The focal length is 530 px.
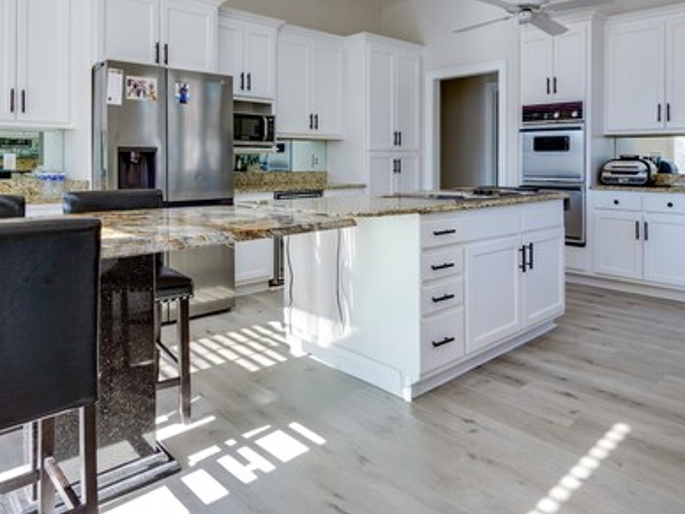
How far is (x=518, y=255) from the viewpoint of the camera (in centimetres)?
305

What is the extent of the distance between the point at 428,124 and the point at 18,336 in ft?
17.7

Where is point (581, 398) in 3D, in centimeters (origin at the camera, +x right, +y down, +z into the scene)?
(114, 66, 259)

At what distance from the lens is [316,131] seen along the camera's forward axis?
5370 millimetres

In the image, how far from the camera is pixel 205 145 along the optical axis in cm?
404

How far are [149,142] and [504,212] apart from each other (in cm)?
247

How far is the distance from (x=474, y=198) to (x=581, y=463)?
4.44ft

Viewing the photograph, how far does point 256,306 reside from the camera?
14.0 feet

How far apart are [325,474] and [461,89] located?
21.1ft

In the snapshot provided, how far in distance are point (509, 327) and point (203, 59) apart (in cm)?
309

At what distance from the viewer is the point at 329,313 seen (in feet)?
9.56

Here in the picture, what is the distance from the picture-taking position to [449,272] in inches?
103

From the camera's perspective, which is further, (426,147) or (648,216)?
(426,147)

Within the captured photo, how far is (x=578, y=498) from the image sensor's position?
6.11 ft

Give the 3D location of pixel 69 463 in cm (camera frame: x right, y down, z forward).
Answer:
(-98, 74, 201)

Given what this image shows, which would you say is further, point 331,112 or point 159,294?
point 331,112

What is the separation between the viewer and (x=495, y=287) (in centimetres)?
293

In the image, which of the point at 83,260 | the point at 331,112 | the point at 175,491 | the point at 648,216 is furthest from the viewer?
the point at 331,112

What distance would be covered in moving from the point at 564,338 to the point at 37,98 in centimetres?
389

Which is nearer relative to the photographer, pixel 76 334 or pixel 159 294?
pixel 76 334

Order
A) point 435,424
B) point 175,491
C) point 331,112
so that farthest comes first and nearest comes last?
point 331,112
point 435,424
point 175,491

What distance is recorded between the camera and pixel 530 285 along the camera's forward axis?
3198 millimetres

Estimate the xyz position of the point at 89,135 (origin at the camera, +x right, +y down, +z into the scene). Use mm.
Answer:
(-1800, -876, 3743)
